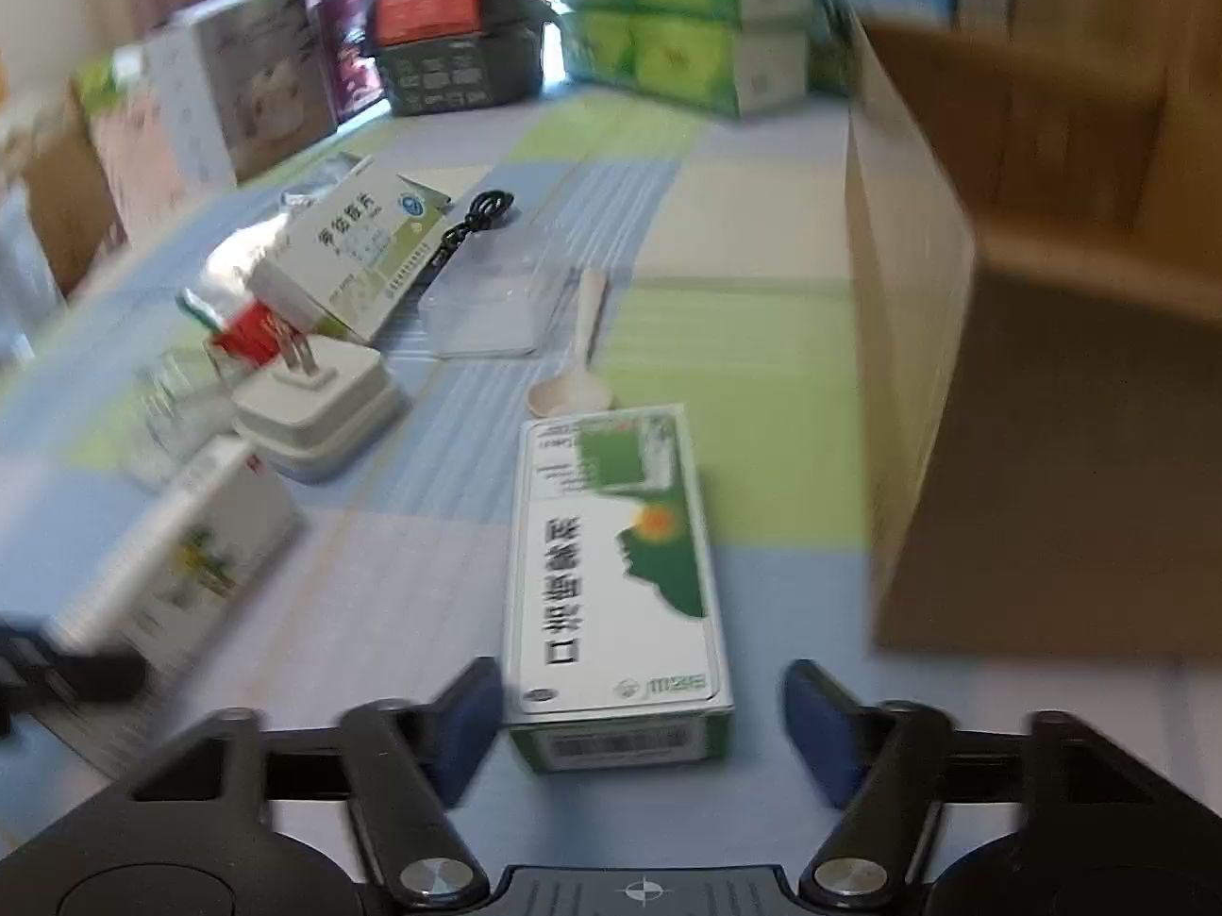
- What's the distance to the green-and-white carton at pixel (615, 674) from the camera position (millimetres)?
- 169 millimetres.
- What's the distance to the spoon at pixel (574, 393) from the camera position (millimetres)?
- 300 millimetres.
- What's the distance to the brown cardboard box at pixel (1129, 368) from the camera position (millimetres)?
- 113 millimetres.
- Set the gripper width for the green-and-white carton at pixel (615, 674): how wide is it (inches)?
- 2.2 inches.
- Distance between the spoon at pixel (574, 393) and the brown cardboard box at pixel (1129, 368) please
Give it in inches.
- 8.9 inches.
